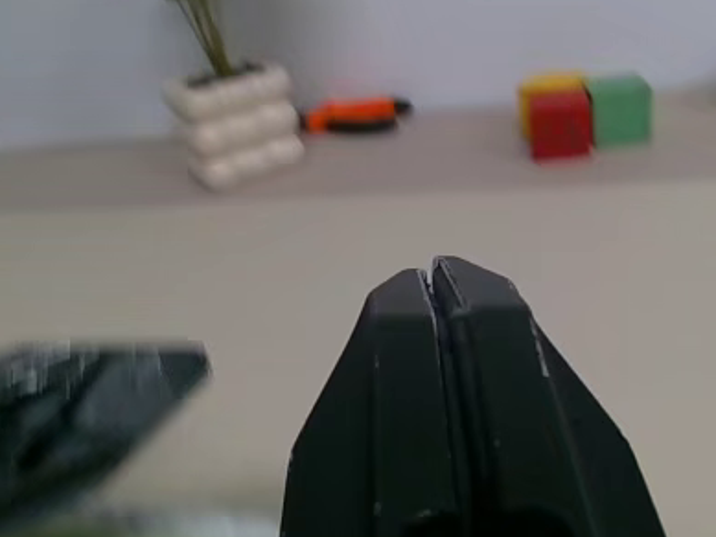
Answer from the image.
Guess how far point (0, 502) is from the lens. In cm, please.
11.0 cm
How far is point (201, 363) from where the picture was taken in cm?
12.8 cm
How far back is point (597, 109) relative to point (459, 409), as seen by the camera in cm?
41.2 cm
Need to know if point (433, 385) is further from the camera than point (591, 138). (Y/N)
N
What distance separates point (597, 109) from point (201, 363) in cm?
41.9 cm
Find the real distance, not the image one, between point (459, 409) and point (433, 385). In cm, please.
0.4 cm
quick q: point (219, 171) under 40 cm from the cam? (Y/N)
N
